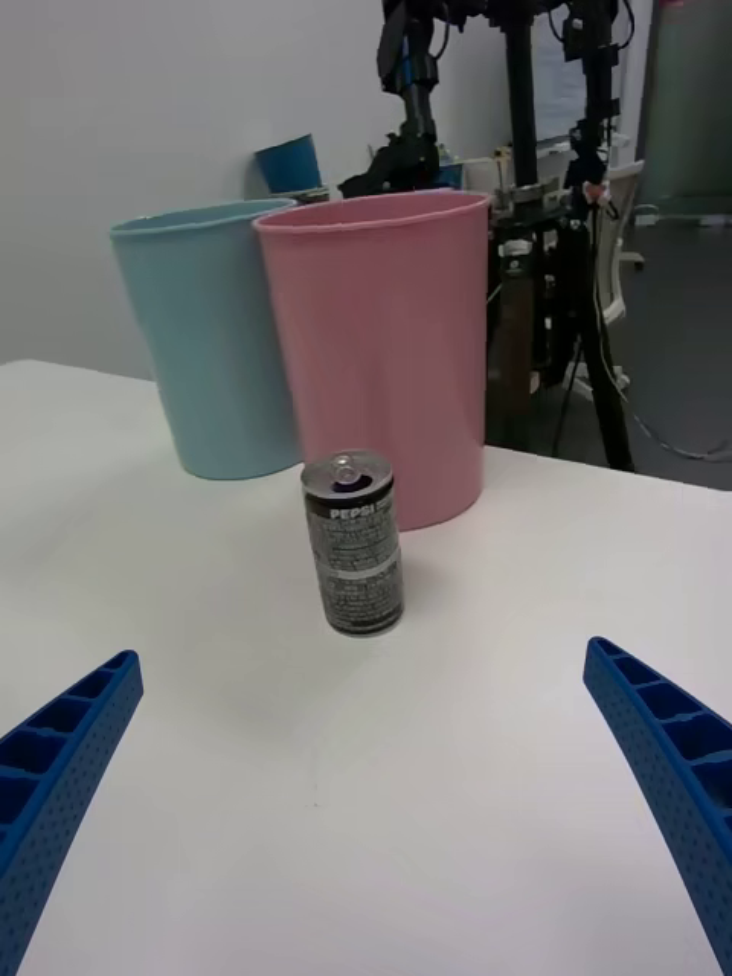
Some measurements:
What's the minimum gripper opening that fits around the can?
My estimate is 5.0 centimetres.
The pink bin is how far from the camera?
38.6 centimetres or so.
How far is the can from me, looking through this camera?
The depth is 33.1 centimetres.
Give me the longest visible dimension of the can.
I make the can about 11.2 centimetres.
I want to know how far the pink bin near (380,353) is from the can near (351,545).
Just about 13.2 centimetres.
